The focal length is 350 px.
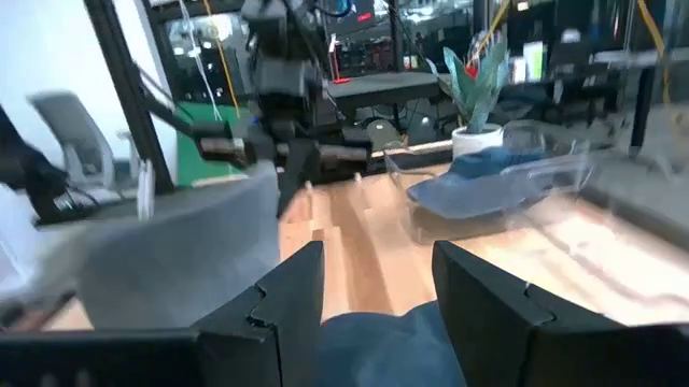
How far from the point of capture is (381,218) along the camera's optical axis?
559 millimetres

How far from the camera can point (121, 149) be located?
8.407 feet

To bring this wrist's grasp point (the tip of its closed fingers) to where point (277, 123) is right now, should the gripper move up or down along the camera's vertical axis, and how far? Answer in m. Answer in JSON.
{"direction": "up", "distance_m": 0.089}

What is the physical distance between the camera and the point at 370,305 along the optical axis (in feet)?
1.196

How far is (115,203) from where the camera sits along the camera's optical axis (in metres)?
0.778

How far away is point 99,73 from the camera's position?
8.614ft

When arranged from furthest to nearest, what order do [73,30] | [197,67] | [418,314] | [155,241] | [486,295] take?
1. [197,67]
2. [73,30]
3. [418,314]
4. [155,241]
5. [486,295]

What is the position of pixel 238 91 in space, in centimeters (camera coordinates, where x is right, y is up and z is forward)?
(-109.5, 98.8, 337.4)

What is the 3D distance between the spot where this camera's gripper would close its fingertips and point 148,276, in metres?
0.174

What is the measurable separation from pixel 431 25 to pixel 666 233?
3505mm

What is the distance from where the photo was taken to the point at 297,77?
31.5cm

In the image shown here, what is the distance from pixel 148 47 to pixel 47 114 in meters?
1.294

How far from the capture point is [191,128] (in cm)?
33.9

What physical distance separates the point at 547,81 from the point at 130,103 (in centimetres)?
258.7

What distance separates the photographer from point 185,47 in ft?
10.234

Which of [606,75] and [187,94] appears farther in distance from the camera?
[187,94]

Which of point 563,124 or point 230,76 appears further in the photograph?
point 563,124

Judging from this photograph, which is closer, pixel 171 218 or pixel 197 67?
pixel 171 218

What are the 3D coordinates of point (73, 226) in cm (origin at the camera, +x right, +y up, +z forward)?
(-61.3, -7.2, 76.3)

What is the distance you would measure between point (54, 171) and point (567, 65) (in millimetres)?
3014

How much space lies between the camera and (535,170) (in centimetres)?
39.5

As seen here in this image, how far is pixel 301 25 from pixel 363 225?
305 mm

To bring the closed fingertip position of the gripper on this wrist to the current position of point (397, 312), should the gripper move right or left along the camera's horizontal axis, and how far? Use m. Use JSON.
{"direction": "right", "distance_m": 0.036}

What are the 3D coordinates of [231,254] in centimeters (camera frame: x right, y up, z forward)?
(-8.6, -4.4, 25.2)

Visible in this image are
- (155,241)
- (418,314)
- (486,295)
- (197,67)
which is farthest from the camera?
(197,67)

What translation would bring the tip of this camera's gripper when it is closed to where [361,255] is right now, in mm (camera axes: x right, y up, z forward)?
(2, -63, 353)
